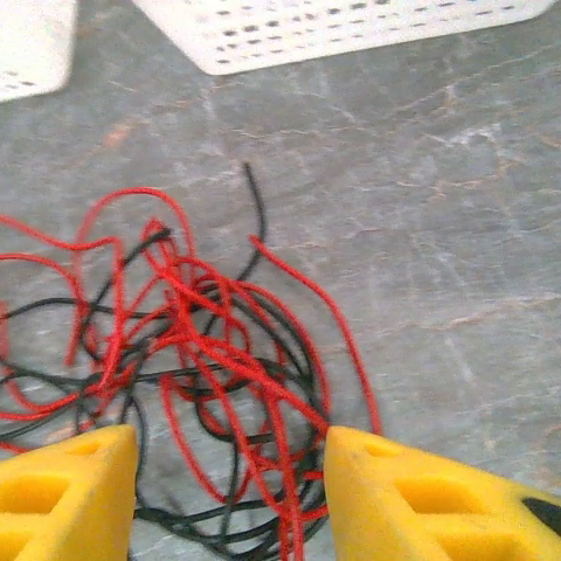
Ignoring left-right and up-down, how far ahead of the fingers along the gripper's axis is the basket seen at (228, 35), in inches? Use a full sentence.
Moving straight along its axis, the tool tip reaches the level of the basket seen at (228, 35) after 8 in.
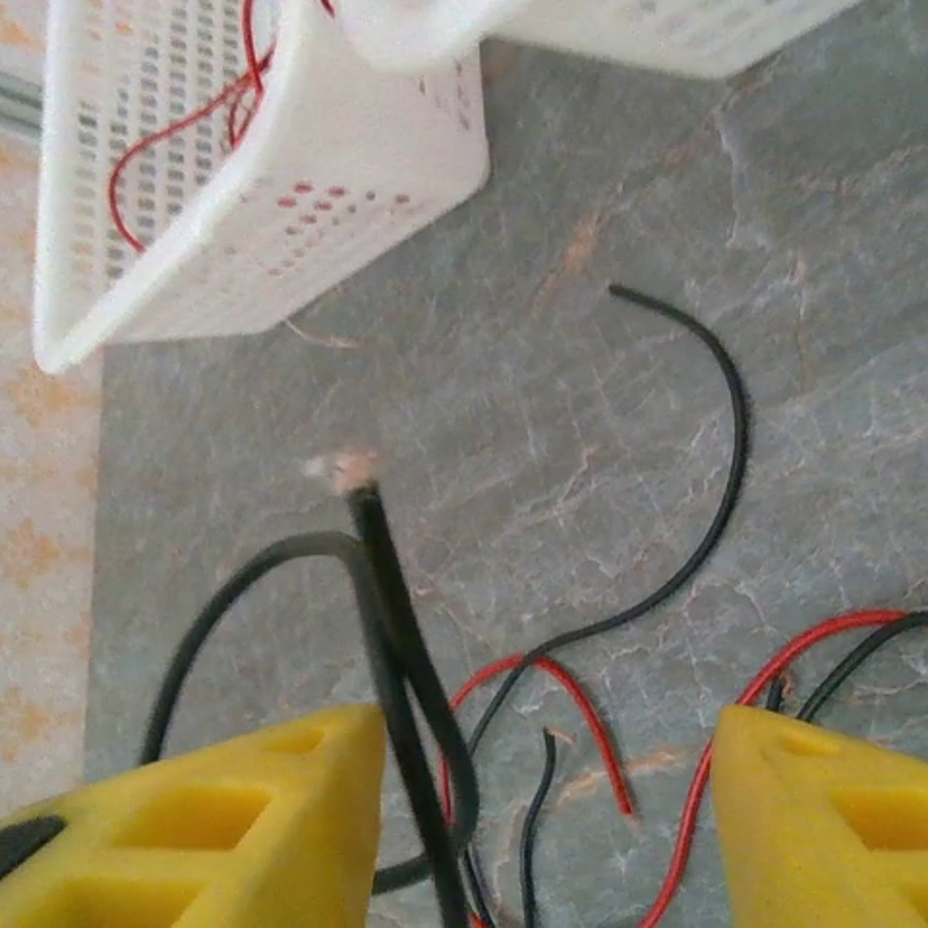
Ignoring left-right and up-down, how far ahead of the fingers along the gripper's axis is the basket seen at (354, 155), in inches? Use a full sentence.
Moving straight along its axis, the tool tip reaches the level of the basket seen at (354, 155) after 7 in.
